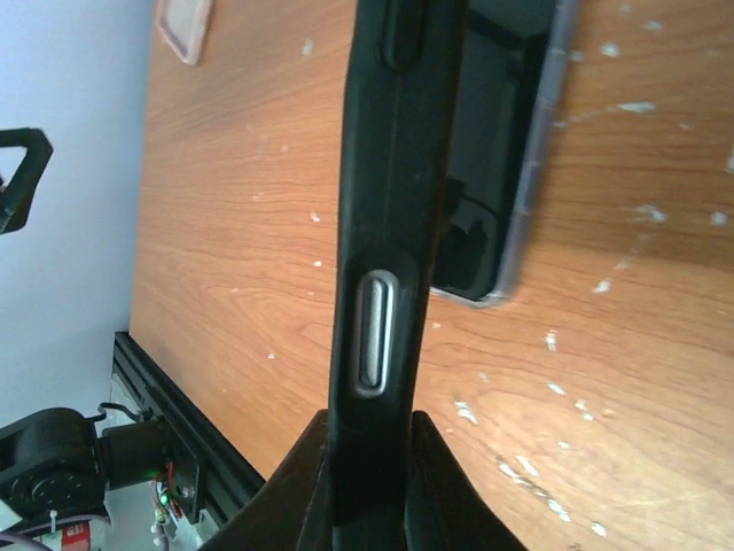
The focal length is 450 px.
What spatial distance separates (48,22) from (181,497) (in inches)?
25.31

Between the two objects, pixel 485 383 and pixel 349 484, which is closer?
pixel 349 484

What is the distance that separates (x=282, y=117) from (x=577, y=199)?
238 millimetres

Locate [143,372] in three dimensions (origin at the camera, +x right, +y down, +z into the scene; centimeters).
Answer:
(-29.9, 13.3, 59.9)

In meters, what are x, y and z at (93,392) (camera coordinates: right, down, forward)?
(-0.446, 0.194, 0.725)

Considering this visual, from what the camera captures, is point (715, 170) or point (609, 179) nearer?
point (715, 170)

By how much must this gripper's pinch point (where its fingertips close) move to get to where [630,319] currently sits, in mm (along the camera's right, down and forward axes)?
(90, -17, 58)

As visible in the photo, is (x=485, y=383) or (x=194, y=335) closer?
(x=485, y=383)

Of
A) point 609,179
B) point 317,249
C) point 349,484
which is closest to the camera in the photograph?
point 349,484

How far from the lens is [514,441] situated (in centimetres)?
18.6

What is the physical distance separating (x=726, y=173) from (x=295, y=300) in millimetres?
248

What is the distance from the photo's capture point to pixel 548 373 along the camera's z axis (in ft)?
0.58

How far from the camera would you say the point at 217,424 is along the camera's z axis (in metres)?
0.42

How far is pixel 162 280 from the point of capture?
55.1 centimetres

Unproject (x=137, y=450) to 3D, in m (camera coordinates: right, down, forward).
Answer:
(-0.234, 0.181, 0.454)

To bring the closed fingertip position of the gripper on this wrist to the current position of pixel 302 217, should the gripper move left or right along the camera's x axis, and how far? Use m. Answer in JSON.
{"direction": "left", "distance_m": 0.046}

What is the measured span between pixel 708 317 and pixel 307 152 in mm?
247

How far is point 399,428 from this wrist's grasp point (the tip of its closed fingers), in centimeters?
3.2

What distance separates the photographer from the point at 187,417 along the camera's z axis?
0.47 meters

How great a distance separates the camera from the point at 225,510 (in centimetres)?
39.4

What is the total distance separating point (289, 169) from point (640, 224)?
0.24 meters

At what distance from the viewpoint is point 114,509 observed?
0.71 metres

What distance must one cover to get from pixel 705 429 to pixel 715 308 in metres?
0.04

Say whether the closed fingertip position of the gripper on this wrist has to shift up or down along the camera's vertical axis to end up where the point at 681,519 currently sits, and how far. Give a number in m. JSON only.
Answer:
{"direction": "down", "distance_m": 0.046}

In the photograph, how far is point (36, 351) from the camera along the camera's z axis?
66.6 centimetres

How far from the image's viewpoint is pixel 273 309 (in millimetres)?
342

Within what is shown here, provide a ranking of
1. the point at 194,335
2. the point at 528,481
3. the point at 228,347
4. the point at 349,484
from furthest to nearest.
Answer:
1. the point at 194,335
2. the point at 228,347
3. the point at 528,481
4. the point at 349,484
